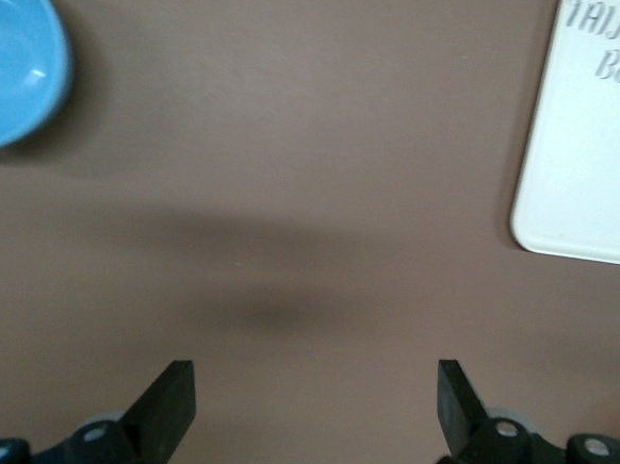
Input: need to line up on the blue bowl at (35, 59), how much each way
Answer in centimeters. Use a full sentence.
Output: Lining the jaws up with the blue bowl requires a translation of 20.8 cm to the left and 16.0 cm up.
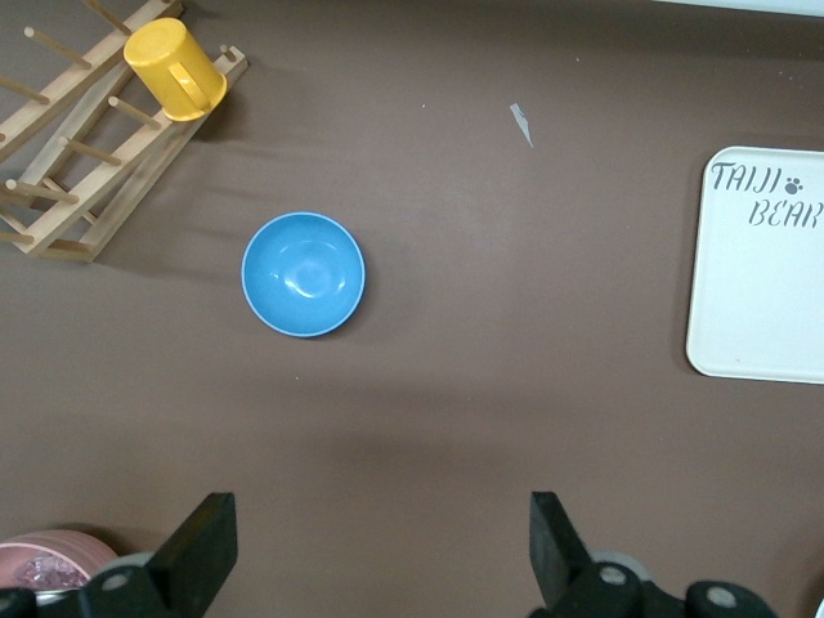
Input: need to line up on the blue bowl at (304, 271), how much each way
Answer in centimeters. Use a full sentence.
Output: Lining the jaws up with the blue bowl requires a translation of 12.0 cm to the left and 7.6 cm up.
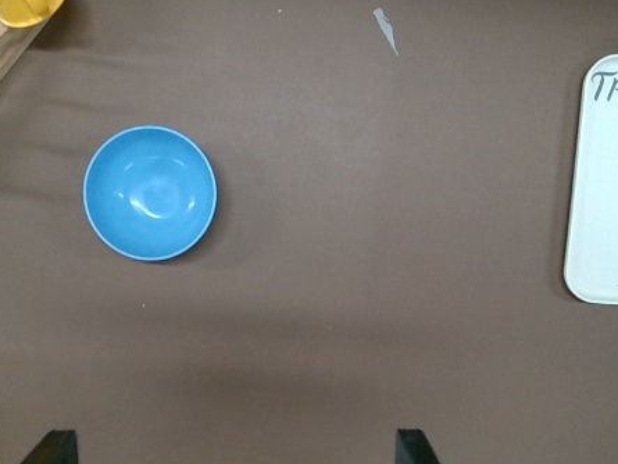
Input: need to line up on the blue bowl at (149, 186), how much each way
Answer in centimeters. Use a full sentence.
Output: Lining the jaws up with the blue bowl requires a translation of 12.2 cm to the left and 8.0 cm up.
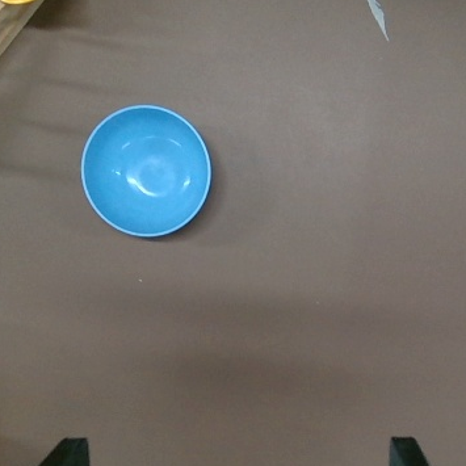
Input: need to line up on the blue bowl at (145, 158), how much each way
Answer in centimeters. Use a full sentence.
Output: Lining the jaws up with the blue bowl requires a translation of 13.2 cm to the left and 13.5 cm up.
